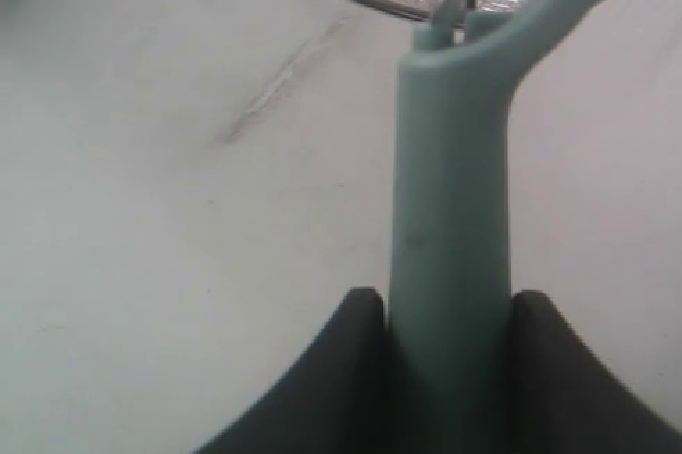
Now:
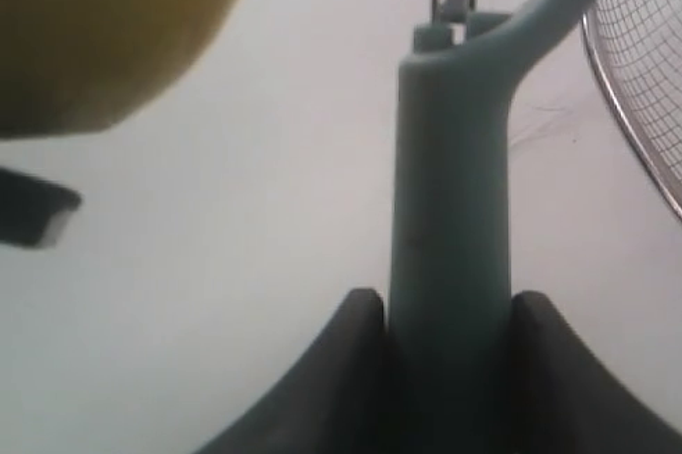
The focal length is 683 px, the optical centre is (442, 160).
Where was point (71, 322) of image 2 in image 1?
out of view
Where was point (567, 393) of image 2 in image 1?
on the gripper
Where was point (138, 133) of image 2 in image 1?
out of view
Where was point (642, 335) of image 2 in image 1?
out of view
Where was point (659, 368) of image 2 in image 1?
out of view
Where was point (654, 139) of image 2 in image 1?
out of view
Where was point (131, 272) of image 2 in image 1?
out of view
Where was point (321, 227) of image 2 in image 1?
out of view
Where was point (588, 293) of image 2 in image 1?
out of view
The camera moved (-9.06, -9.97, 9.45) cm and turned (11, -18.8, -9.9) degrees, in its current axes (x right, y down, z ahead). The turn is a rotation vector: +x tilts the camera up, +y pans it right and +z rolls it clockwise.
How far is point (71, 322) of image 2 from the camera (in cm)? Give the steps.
In image 1: out of view, so can't triangulate
Depth ≈ 29.8 cm
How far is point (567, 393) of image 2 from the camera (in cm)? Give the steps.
In image 1: it moves with the camera, so can't triangulate
Depth ≈ 8.3 cm
